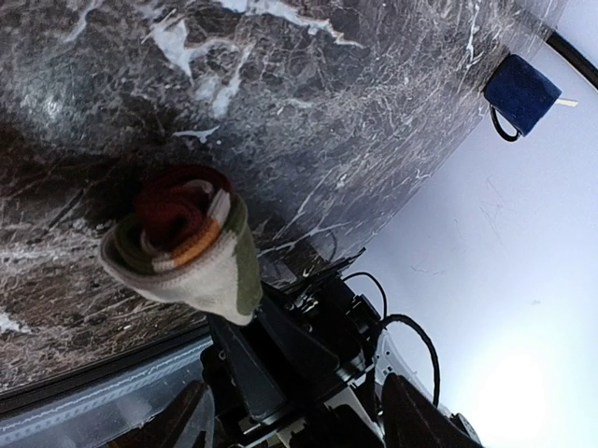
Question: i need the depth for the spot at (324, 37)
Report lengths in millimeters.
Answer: Estimated at 104mm.

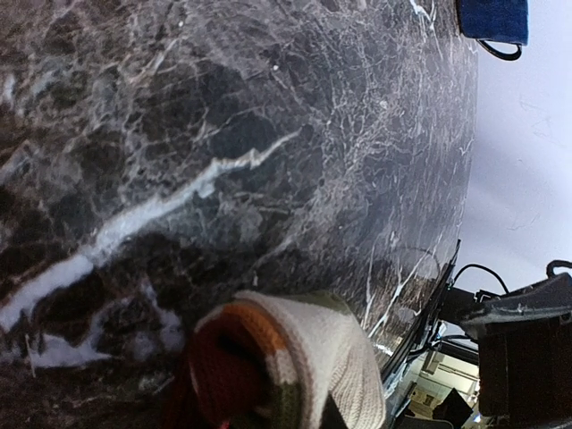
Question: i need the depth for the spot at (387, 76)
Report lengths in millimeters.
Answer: Estimated at 136mm.

